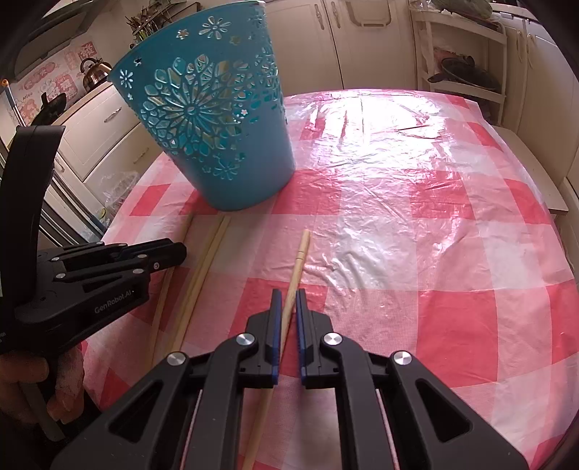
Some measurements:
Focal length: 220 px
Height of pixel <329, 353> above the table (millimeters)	39
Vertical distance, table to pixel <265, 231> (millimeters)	0
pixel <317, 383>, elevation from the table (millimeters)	42
